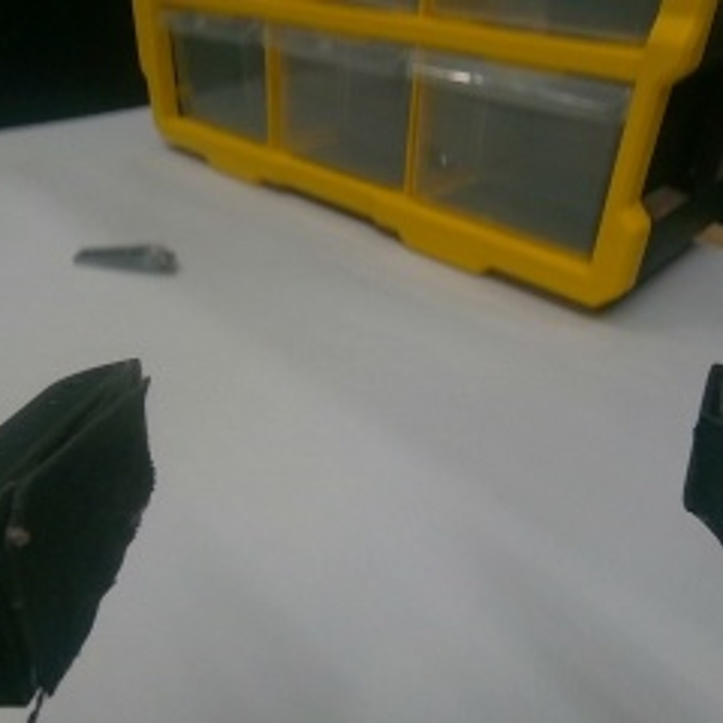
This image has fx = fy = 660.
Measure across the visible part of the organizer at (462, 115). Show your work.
Actual size ~ 35.0 cm
Opposite edges: (194, 153), (721, 153)
Apparent size = 721 - 194 = 527 px
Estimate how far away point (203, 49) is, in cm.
46.2
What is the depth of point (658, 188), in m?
0.308
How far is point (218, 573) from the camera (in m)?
0.191
